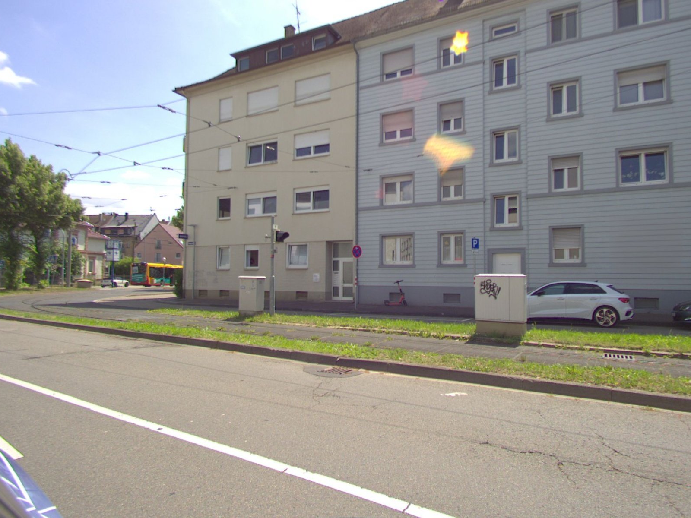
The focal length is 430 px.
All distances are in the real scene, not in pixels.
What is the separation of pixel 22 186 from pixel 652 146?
42173mm

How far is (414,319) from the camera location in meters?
11.0

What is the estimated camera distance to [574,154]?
1772 centimetres

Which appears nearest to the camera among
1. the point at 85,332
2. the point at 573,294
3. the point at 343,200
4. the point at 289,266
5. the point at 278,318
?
the point at 85,332

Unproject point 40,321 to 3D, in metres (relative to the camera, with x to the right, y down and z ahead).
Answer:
(-7.71, 1.55, 11.07)

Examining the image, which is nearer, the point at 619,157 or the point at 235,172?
the point at 619,157

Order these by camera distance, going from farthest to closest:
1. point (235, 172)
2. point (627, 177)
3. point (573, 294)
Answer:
point (235, 172) > point (627, 177) > point (573, 294)

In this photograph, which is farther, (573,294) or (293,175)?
(293,175)

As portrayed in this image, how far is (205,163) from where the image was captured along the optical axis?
27.4 m

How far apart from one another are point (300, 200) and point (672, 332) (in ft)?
61.6

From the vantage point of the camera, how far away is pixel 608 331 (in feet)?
28.8

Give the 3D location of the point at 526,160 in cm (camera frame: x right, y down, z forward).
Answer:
(785, -415, 1853)

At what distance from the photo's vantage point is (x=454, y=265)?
64.7 ft

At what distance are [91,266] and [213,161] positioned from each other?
2007 inches

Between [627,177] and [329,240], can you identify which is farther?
[329,240]

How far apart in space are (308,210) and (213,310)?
10543mm

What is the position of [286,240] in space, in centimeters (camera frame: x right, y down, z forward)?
(-332, -100, 2434)

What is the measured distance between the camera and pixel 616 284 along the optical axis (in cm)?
1302

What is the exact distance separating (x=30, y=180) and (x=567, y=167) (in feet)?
127

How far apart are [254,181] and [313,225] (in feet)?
16.3

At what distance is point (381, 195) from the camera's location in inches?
854

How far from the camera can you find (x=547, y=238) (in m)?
17.9

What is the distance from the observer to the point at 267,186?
25.2 metres
